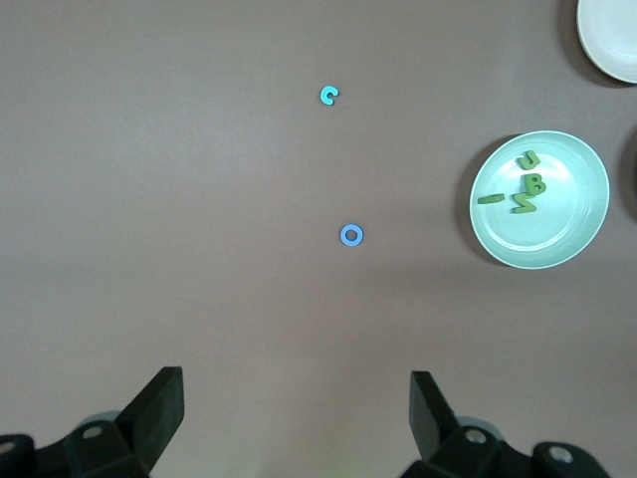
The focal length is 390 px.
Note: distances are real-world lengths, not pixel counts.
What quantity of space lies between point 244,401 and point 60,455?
1.913 feet

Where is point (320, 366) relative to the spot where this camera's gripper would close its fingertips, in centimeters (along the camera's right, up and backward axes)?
(0.9, -13.9, -46.4)

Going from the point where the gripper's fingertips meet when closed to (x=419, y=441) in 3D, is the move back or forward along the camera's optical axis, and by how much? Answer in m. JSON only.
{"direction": "back", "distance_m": 0.029}

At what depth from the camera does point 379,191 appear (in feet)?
1.885

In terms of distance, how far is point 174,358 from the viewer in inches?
24.78

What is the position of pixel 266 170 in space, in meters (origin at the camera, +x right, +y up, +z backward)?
(-0.082, 0.107, -0.571)

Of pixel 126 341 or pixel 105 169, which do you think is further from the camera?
pixel 126 341

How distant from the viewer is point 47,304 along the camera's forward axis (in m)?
0.616

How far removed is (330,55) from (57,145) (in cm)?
42.5

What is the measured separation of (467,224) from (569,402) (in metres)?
0.353

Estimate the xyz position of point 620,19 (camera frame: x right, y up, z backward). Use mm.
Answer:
(405, 303, -521)

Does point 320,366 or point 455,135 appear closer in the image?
point 455,135

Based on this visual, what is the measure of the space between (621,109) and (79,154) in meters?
0.793

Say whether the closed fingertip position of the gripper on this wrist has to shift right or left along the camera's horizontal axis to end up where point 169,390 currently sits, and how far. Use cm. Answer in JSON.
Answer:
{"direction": "left", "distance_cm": 4.4}

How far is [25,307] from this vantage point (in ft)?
2.024

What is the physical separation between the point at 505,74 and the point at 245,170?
396 mm

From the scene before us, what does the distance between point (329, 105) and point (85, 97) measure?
0.356m

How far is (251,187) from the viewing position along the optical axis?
576mm

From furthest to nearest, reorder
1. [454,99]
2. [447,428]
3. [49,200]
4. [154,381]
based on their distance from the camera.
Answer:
1. [49,200]
2. [454,99]
3. [154,381]
4. [447,428]

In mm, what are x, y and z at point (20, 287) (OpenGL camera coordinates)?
(-481, -70, -611)

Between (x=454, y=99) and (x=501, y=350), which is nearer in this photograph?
(x=454, y=99)

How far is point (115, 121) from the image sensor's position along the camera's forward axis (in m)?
0.561

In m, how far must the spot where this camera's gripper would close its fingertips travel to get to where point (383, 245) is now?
0.442

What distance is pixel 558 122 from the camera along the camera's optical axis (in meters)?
0.552

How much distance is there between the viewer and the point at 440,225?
0.582m

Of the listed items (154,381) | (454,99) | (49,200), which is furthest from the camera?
(49,200)

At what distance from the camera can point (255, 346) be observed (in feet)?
2.044
